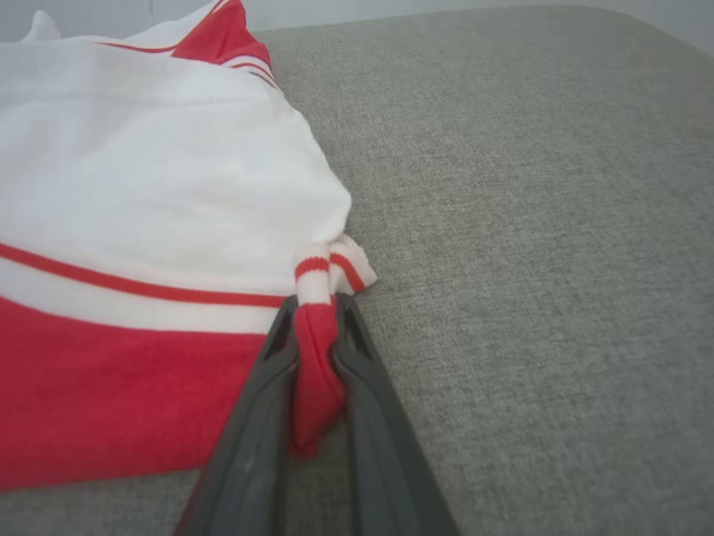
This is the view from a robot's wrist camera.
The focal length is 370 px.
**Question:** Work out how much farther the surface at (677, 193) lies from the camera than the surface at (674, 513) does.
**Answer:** I'd say 5.8 cm.

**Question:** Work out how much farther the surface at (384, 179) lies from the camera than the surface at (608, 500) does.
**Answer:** I'd say 5.5 cm.

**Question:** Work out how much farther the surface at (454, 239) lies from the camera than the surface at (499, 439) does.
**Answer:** I'd say 3.3 cm.

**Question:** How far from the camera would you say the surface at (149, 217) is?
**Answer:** 10.7 cm or so.

